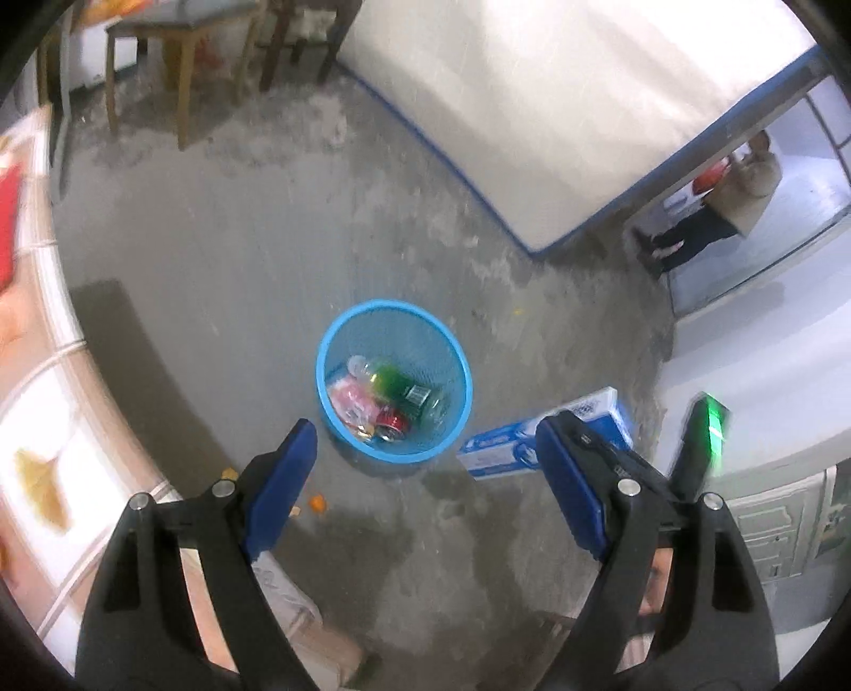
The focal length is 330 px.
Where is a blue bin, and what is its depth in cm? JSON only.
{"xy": [400, 332], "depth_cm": 56.7}
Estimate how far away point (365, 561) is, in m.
0.534
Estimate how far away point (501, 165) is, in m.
1.022
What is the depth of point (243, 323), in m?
0.596
